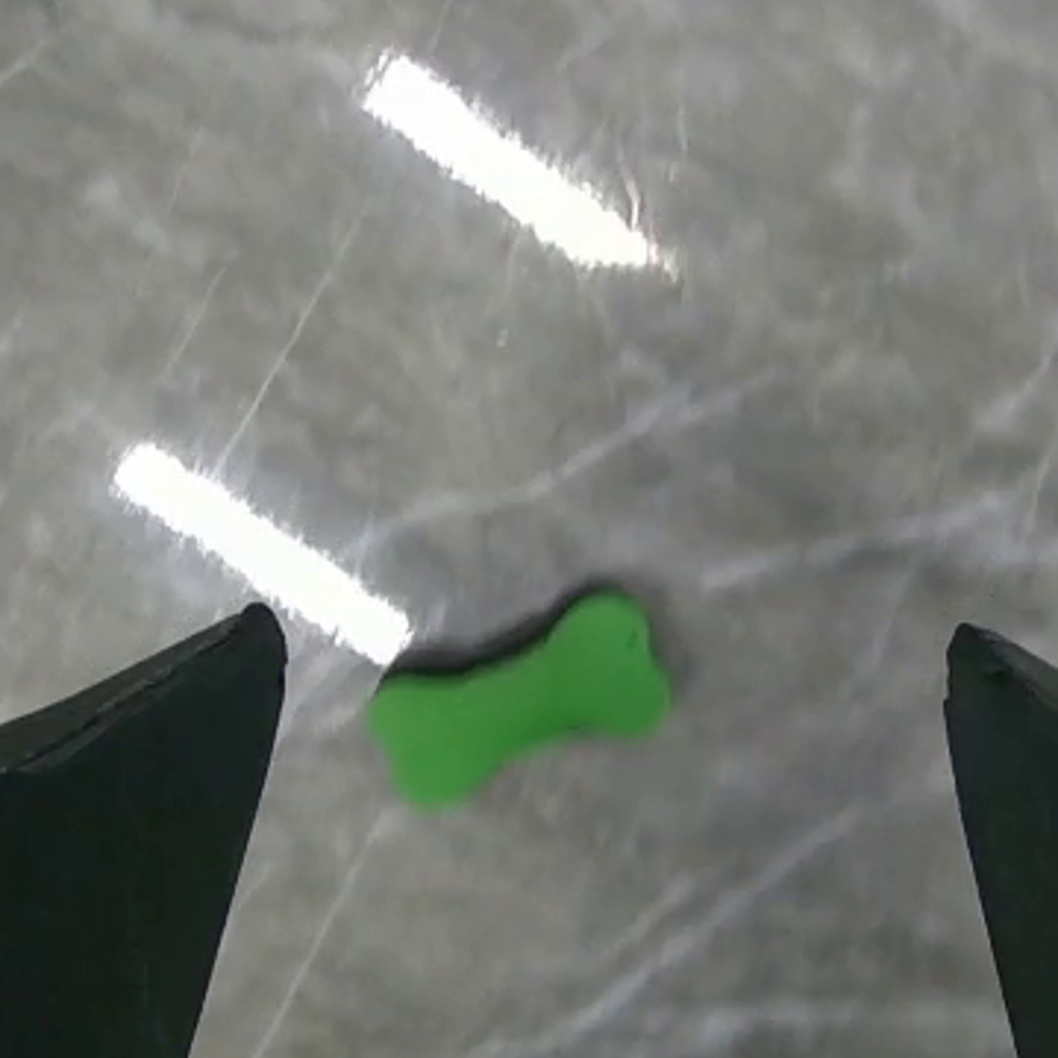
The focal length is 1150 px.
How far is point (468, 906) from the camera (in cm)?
31.7
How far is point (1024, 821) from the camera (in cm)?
11.9
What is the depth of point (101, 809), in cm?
10.1
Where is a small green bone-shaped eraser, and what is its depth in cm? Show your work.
Position in the image: (580, 680)
Edges: (386, 746), (651, 650)
Apparent size = sqrt((651 - 386)^2 + (746 - 650)^2) = 282 px
True size ≈ 7.0 cm
Depth = focal length * true size / apparent size = 1150 * 7.0 / 282 = 28.5 cm
